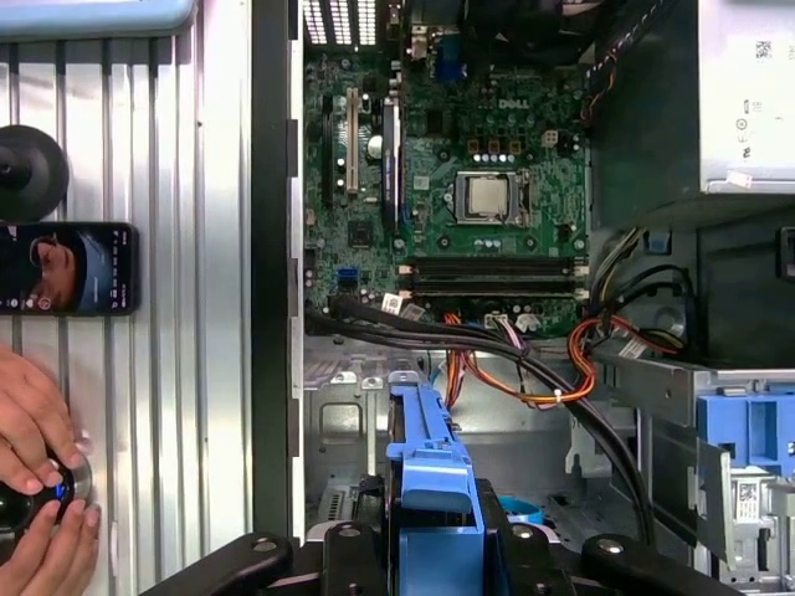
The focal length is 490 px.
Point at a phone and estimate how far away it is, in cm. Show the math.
Pixel: (70, 267)
Edge pixels: (69, 222), (69, 314)
Size in pixels = 314 - 222 = 92 px
Real size ≈ 7.8 cm
Depth = focal length × real size / size in pixels = 490 × 7.8 / 92 = 41.5 cm
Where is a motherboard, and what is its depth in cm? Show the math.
Pixel: (445, 204)
Edge pixels: (445, 40), (445, 312)
Size in pixels = 312 - 40 = 272 px
Real size ≈ 22.0 cm
Depth = focal length × real size / size in pixels = 490 × 22.0 / 272 = 39.6 cm
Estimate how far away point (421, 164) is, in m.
0.42
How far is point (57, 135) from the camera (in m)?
0.42
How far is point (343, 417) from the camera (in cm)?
43.1
